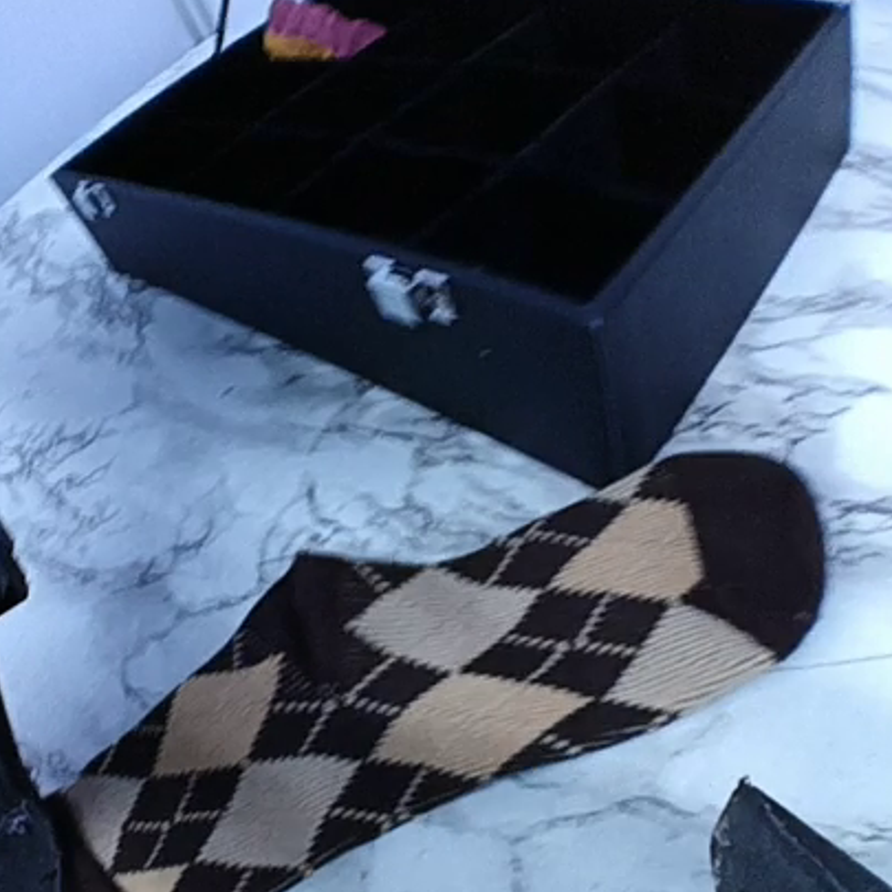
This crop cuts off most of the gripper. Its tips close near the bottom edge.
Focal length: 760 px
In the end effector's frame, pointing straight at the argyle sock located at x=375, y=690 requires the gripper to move down.
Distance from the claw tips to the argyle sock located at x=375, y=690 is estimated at 11.6 cm.
